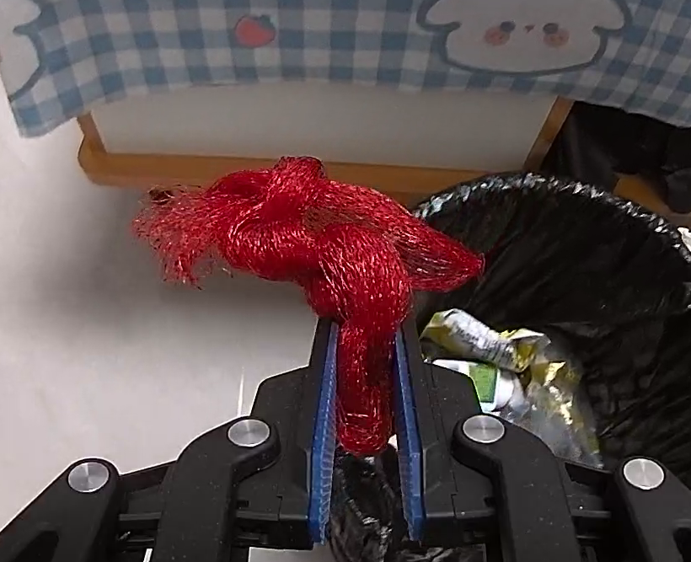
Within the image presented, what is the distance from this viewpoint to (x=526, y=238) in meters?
0.348

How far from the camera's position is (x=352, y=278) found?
0.108 meters

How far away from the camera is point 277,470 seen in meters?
0.075

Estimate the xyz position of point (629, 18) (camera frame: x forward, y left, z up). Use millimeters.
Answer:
(245, -170, 151)

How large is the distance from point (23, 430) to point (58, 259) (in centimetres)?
21.2

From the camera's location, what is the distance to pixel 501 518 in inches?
2.44

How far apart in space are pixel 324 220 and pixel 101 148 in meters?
0.379

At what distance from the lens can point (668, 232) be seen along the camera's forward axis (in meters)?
0.298

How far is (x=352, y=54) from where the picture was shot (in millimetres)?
286

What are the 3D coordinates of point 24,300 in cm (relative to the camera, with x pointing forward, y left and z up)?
(53.5, 38.1, -3.5)

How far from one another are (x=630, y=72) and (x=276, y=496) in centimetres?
33.4

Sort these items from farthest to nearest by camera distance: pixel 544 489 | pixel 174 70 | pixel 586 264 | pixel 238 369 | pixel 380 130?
pixel 238 369 > pixel 380 130 > pixel 586 264 > pixel 174 70 > pixel 544 489

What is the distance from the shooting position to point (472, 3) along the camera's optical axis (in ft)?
0.817

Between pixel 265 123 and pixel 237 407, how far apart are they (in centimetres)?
28.0

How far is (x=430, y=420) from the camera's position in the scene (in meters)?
0.082

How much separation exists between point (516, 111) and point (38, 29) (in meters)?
0.341

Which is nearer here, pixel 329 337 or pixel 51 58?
pixel 329 337

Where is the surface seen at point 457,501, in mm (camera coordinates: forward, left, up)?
(68, -16, -32)

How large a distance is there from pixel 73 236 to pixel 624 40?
0.605 metres

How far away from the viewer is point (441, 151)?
1.362 ft

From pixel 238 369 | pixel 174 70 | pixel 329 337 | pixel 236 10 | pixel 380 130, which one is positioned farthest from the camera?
pixel 238 369

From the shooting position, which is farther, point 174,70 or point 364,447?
point 174,70
